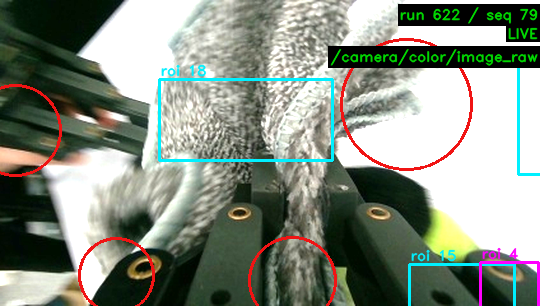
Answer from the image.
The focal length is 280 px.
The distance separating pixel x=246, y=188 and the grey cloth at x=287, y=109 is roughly 29 mm.
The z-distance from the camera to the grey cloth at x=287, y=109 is 88 mm.
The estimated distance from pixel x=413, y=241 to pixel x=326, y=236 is 24 mm.
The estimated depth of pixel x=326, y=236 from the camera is 78 mm.
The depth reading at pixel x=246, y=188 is 90 mm.
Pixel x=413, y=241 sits 61 mm from the camera.
